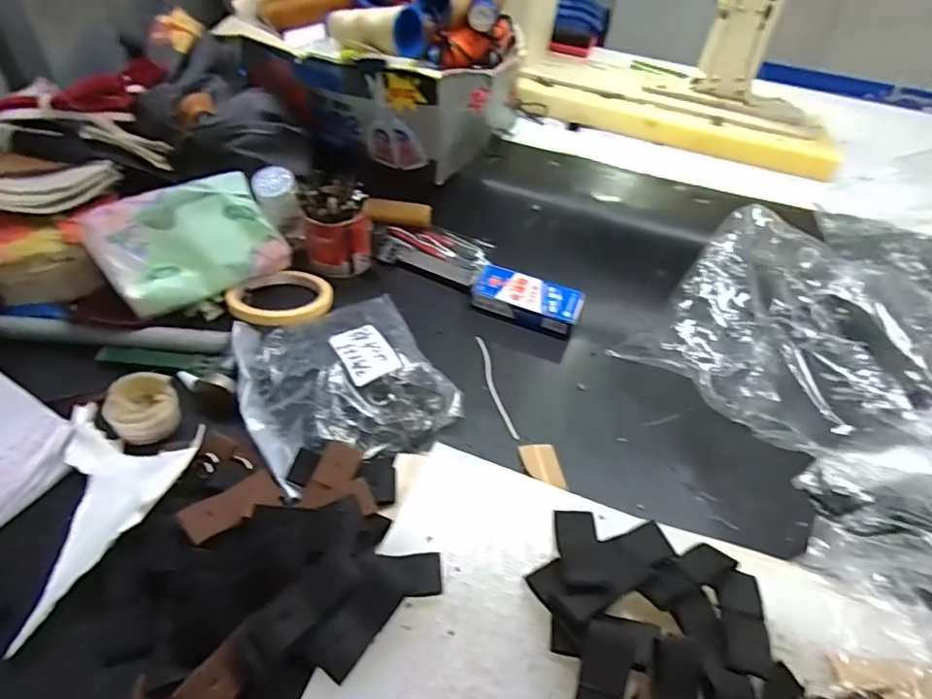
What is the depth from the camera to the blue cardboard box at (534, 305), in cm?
55.0
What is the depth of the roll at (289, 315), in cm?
51.3
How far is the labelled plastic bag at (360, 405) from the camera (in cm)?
45.7
